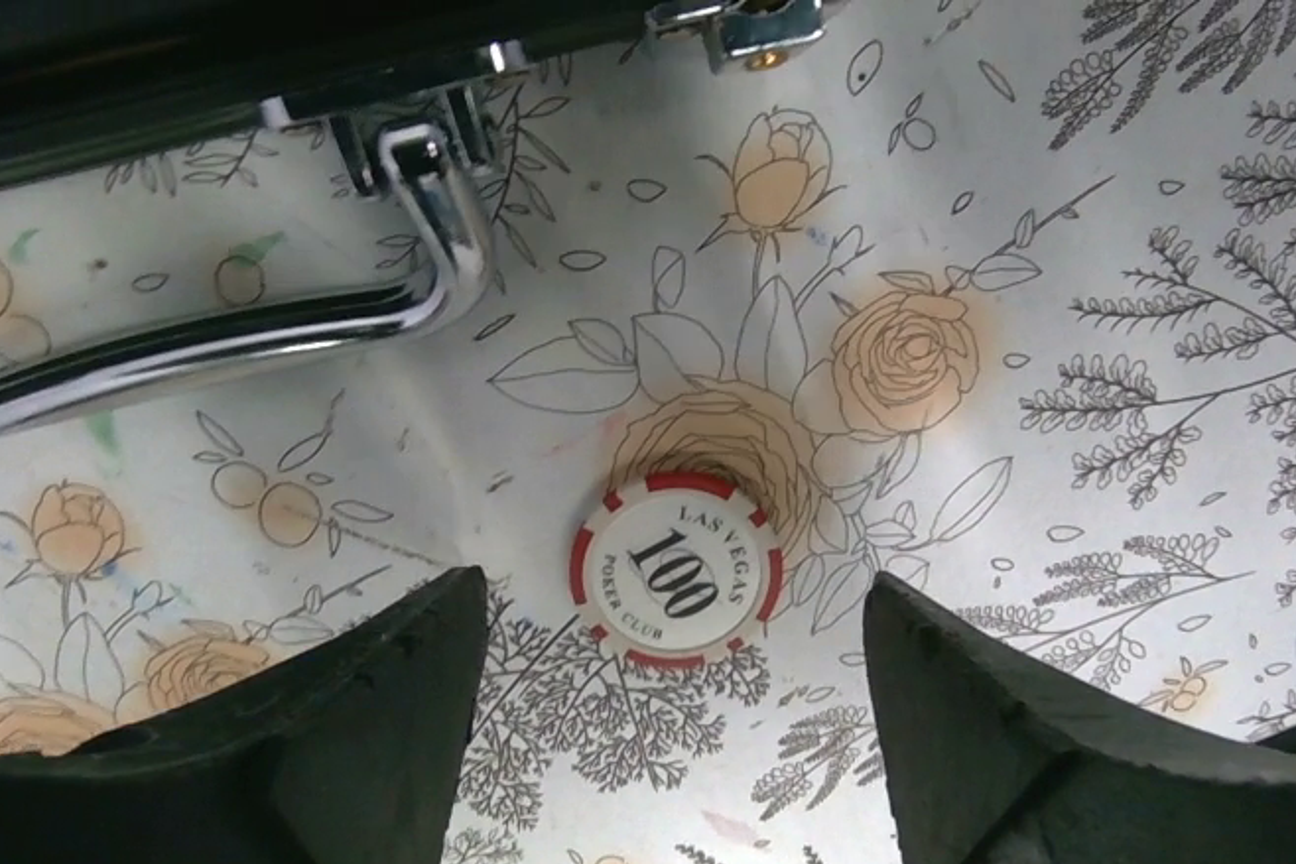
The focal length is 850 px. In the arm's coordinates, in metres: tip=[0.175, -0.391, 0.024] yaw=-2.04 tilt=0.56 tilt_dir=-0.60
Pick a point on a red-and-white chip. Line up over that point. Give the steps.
Red-and-white chip: pixel (674, 565)
Where the gripper would land: (664, 559)
Gap right in the image ≈ 0.002 m
Gap up in the image ≈ -0.001 m
Image right, in the arm's axes = (cos(yaw), sin(yaw)) = (cos(-2.04), sin(-2.04)) = (-0.452, -0.892)
Image up, in the arm's axes = (-sin(yaw), cos(yaw)) = (0.892, -0.452)
Move = gap right × image right + gap up × image up = 0.002 × (-0.452, -0.892) + (-0.001) × (0.892, -0.452) = (-0.002, -0.001) m
New position = tip + move = (0.175, -0.391) + (-0.002, -0.001) = (0.173, -0.392) m
Length of the move = √((-0.002)² + (-0.001)²) = 0.002 m
Lined up already (within 0.02 m)? 0.002 < 0.02, so yes
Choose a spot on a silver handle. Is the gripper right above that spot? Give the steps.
Silver handle: pixel (205, 349)
Where the gripper would land: (664, 559)
Gap right in the image ≈ -0.073 m
Gap up in the image ≈ 0.043 m
Image right, in the arm's axes = (cos(yaw), sin(yaw)) = (cos(-2.04), sin(-2.04)) = (-0.452, -0.892)
Image up, in the arm's axes = (-sin(yaw), cos(yaw)) = (0.892, -0.452)
Move = gap right × image right + gap up × image up = -0.073 × (-0.452, -0.892) + 0.043 × (0.892, -0.452) = (0.071, 0.046) m
New position = tip + move = (0.175, -0.391) + (0.071, 0.046) = (0.246, -0.345) m
Length of the move = √(0.071² + 0.046²) = 0.085 m
Lined up (within 0.02 m)? 0.085 ≥ 0.02, so no
